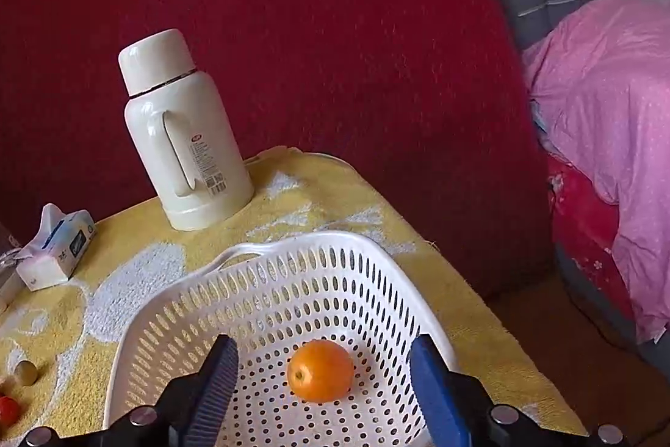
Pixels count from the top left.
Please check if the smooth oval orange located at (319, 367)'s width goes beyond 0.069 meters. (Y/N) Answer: N
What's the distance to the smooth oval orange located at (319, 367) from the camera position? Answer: 20.0 centimeters from the camera.
